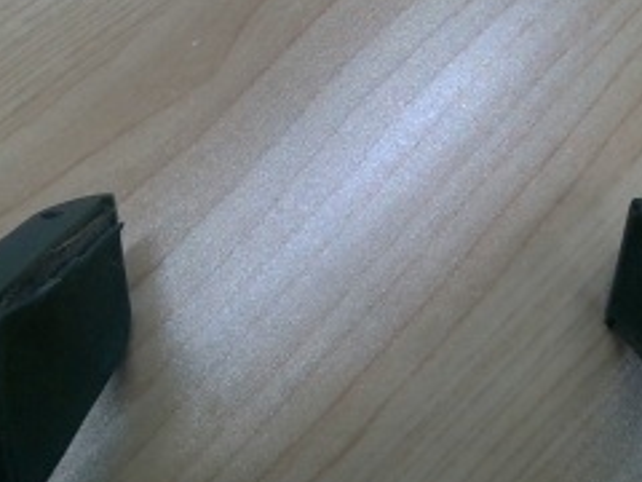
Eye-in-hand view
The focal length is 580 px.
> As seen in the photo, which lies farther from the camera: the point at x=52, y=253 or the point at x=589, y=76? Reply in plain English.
Farther: the point at x=589, y=76
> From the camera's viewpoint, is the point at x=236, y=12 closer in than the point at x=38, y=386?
nope
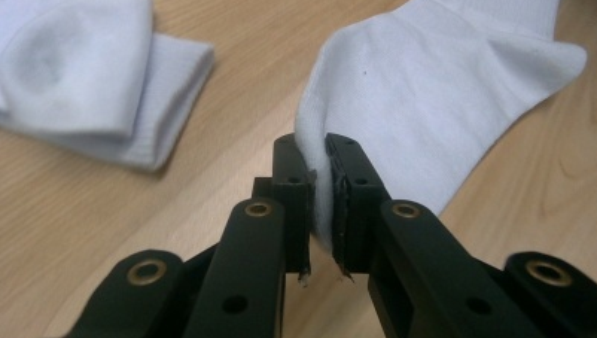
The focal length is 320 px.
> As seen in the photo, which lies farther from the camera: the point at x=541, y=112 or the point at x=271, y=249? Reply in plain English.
Farther: the point at x=541, y=112
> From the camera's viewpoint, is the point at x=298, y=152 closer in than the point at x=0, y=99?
yep
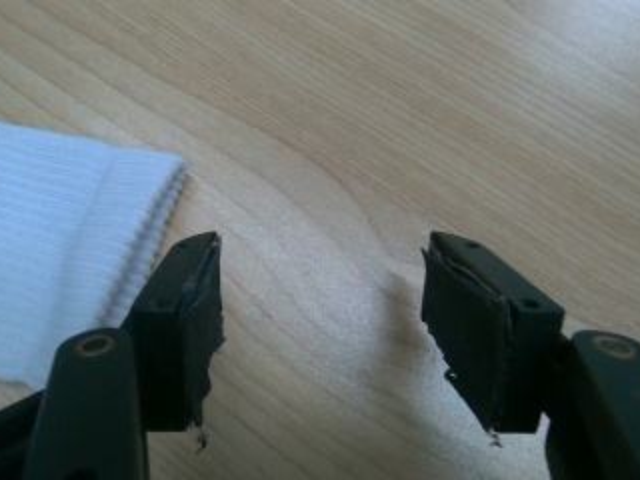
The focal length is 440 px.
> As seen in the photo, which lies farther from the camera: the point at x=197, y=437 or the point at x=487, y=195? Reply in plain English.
Farther: the point at x=487, y=195
